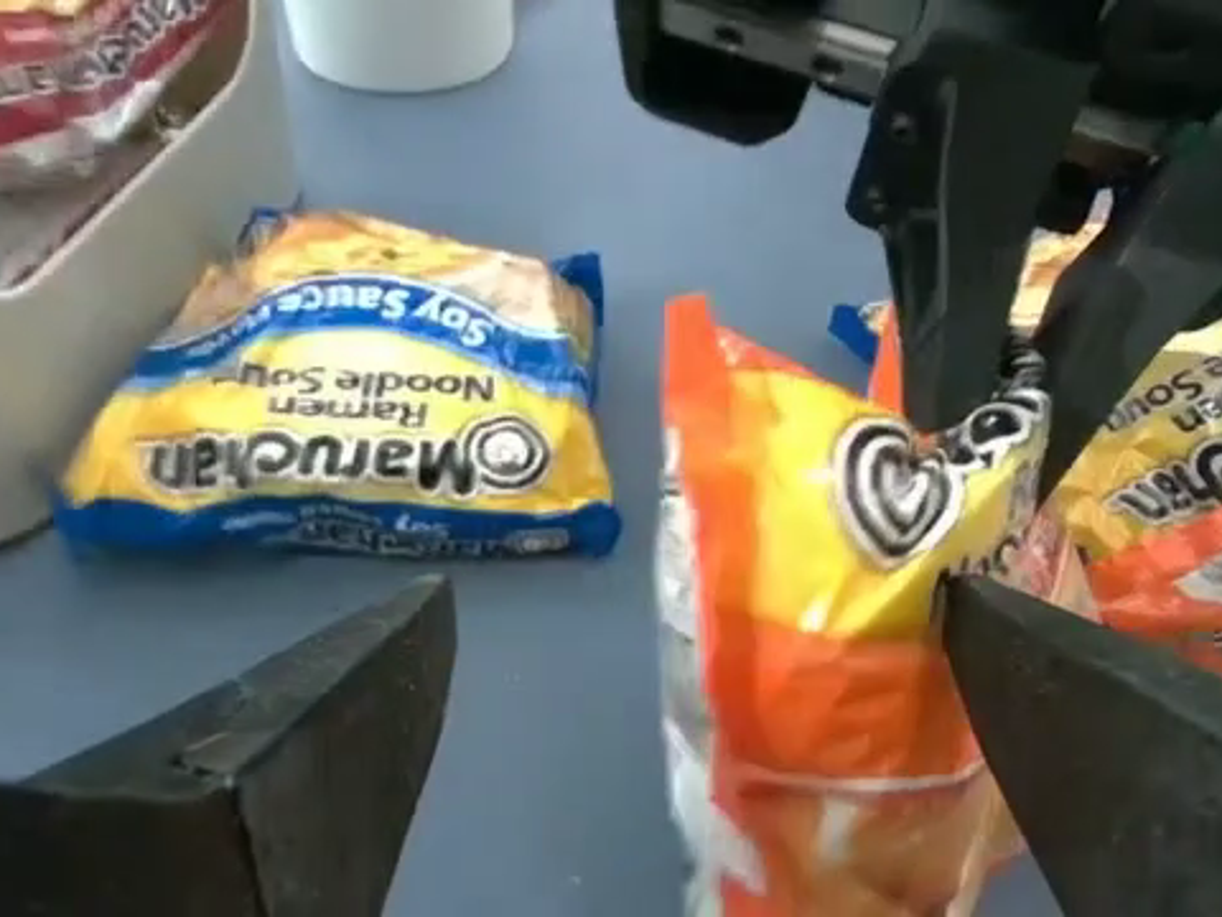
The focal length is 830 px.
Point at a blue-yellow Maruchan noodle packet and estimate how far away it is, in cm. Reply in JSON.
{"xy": [350, 408], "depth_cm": 20.4}
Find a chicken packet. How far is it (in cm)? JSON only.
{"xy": [836, 801], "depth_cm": 11.1}
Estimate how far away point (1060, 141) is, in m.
0.132
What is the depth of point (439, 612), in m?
0.098
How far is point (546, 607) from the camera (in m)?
0.207
